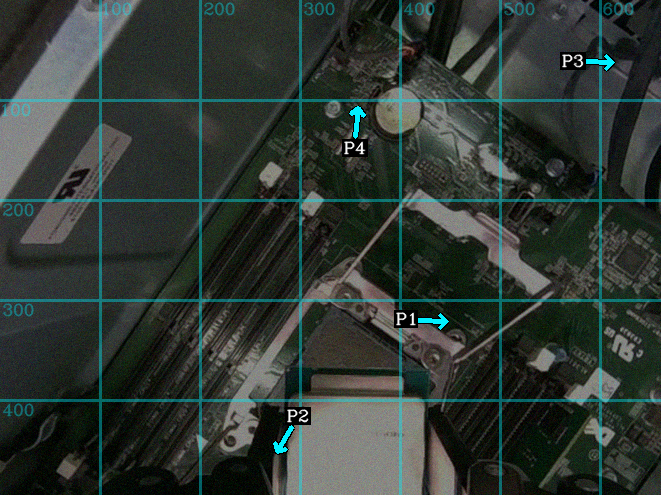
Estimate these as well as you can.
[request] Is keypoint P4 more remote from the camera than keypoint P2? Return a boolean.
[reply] true
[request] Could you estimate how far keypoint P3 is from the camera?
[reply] It's 0.232 m away.
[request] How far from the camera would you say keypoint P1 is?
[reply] The depth is 0.219 m.
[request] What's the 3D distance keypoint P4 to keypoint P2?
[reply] Just about 0.149 m.
